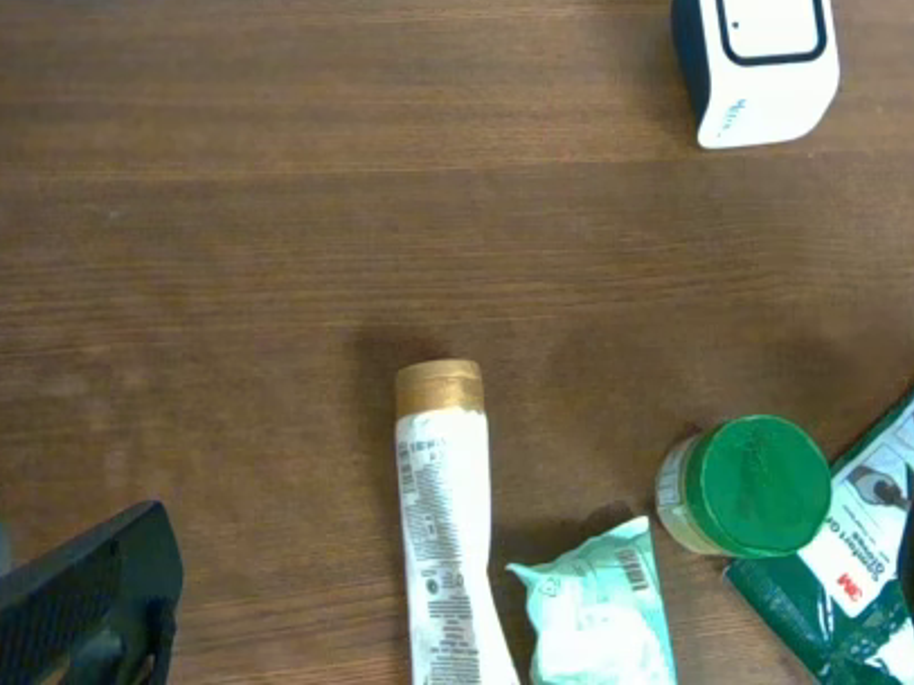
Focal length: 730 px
wrist-cam TCP alignment to the packet at (595,593) ... 2.5 centimetres to the right, 22.9 centimetres down
the small white box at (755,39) or the tube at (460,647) closer to end-of-arm tool ... the tube
forward distance from the gripper tips along the approach axis to the packet at (595,593) ... 18.9 centimetres
